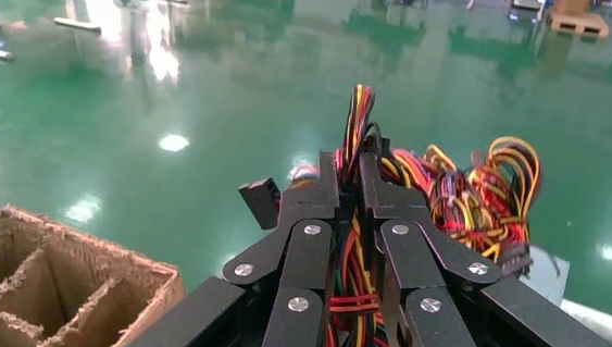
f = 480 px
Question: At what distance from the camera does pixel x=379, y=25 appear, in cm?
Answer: 526.2cm

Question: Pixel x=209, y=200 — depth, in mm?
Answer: 2275mm

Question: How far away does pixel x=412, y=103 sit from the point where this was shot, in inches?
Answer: 140.3in

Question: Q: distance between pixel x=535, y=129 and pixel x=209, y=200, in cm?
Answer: 239.2cm

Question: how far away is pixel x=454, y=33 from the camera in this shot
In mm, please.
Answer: 5284mm

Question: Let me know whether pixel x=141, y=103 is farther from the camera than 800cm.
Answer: no

